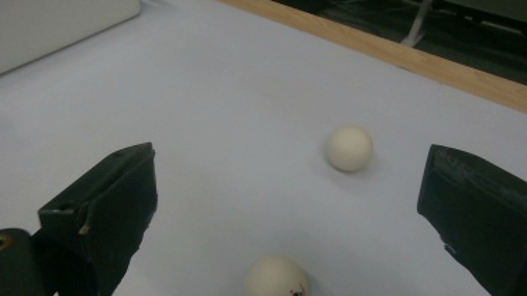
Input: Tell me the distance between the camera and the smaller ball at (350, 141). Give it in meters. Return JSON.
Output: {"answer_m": 0.258}
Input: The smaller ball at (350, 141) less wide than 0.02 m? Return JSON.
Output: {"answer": false}
